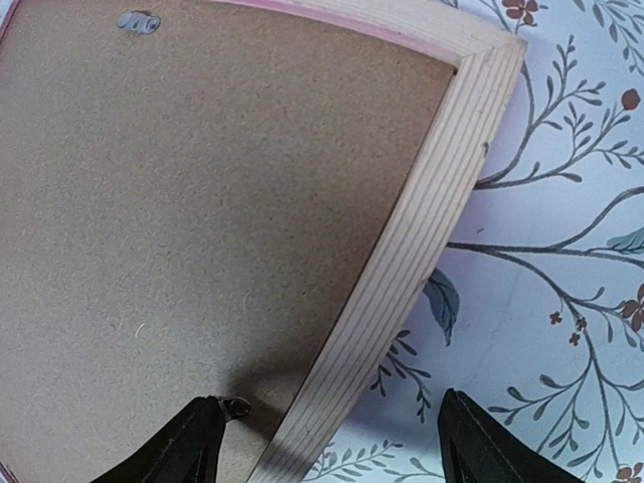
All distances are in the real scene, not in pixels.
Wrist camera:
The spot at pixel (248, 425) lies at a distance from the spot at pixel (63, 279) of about 9.7cm.
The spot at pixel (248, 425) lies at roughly 10.3cm from the camera.
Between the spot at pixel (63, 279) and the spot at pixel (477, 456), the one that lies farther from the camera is the spot at pixel (63, 279).
